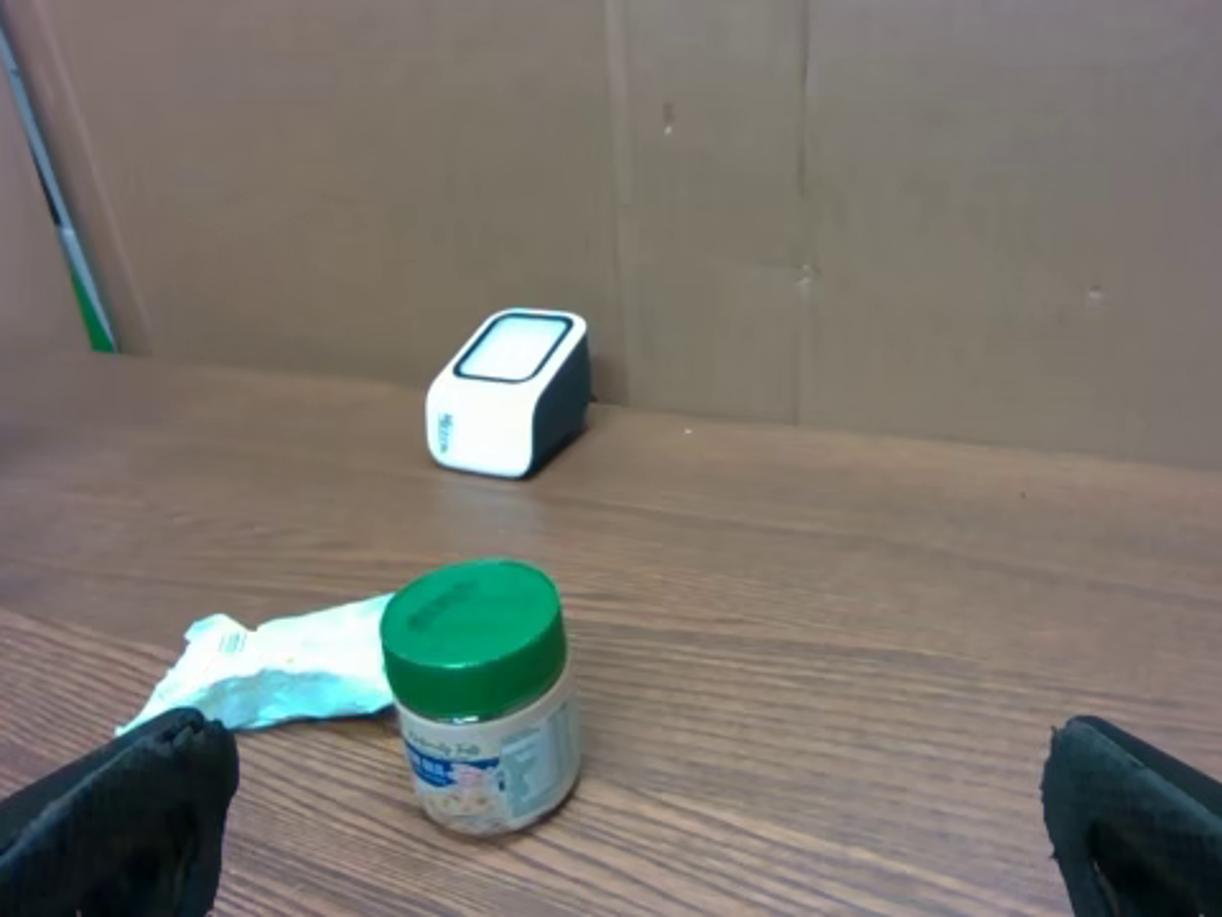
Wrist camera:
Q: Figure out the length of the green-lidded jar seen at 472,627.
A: 0.100 meters.
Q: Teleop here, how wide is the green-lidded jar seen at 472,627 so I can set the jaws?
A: 0.060 meters.
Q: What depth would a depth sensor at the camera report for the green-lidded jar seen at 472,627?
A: 0.292 meters.
